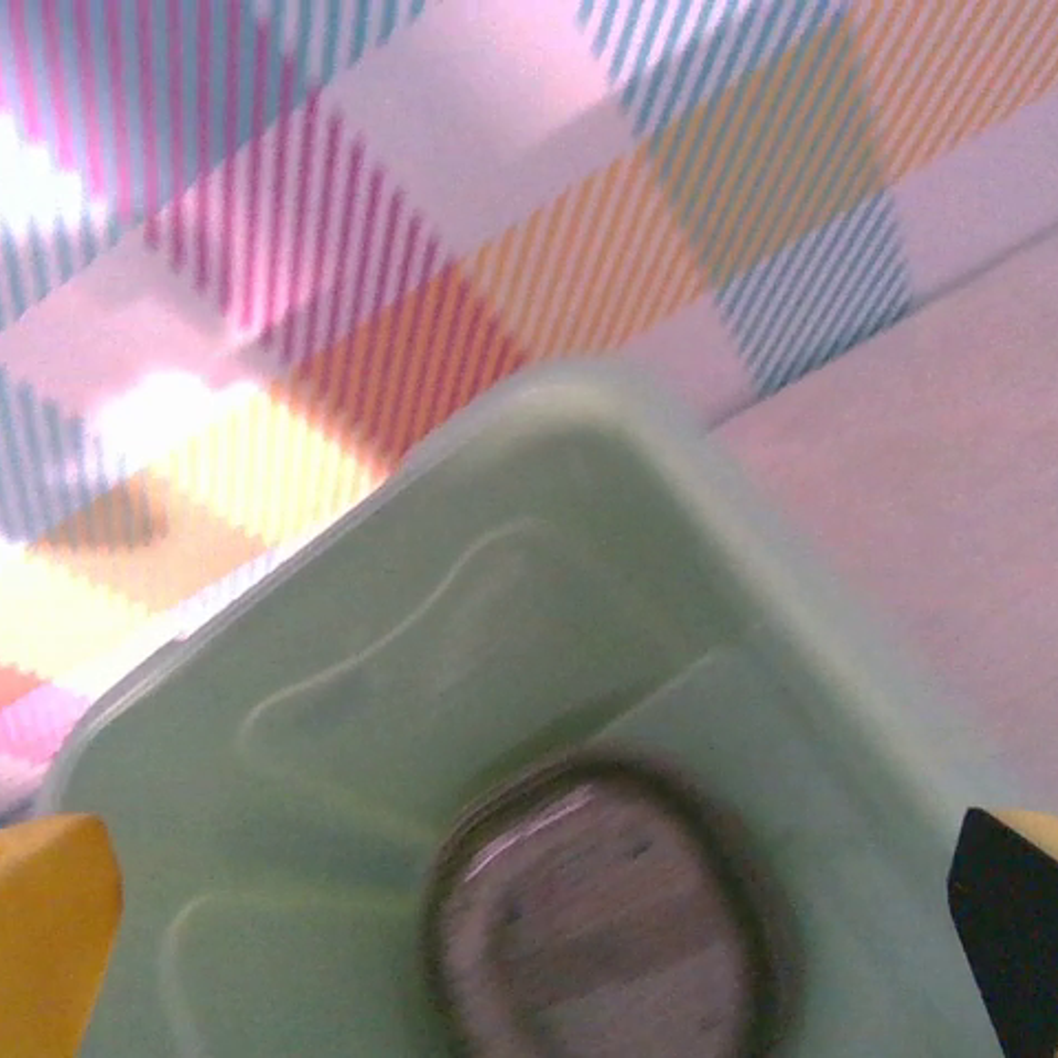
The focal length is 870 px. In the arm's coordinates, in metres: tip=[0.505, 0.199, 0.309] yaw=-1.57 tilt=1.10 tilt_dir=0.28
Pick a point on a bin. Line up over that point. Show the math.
Bin: pixel (397, 640)
Going straight down, the gripper lands at: (914, 1014)
Error right in the picture ≈ -0.134 m
Error up in the picture ≈ 0.119 m
Picture right, in the arm's axes = (cos(yaw), sin(yaw)) = (cos(-1.57), sin(-1.57)) = (0.001, -1.000)
Picture up, in the arm's axes = (-sin(yaw), cos(yaw)) = (1.000, 0.001)
Move = error right × picture right + error up × picture up = -0.134 × (0.001, -1.000) + 0.119 × (1.000, 0.001) = (0.119, 0.134) m
Target = tip + move = (0.505, 0.199) + (0.119, 0.134) = (0.624, 0.333) m
Distance to move = √(0.119² + 0.134²) = 0.179 m
Lined up already (within 0.02 m)? 0.179 ≥ 0.02, so no
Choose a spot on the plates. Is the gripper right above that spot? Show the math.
Plates: pixel (609, 926)
Going straight down, the gripper lands at: (914, 1014)
Error right in the picture ≈ -0.106 m
Error up in the picture ≈ 0.034 m
Picture right, in the arm's axes = (cos(yaw), sin(yaw)) = (cos(-1.57), sin(-1.57)) = (0.001, -1.000)
Picture up, in the arm's axes = (-sin(yaw), cos(yaw)) = (1.000, 0.001)
Move = error right × picture right + error up × picture up = -0.106 × (0.001, -1.000) + 0.034 × (1.000, 0.001) = (0.034, 0.106) m
Target = tip + move = (0.505, 0.199) + (0.034, 0.106) = (0.539, 0.305) m
Distance to move = √(0.034² + 0.106²) = 0.111 m
Lined up (within 0.02 m)? 0.111 ≥ 0.02, so no
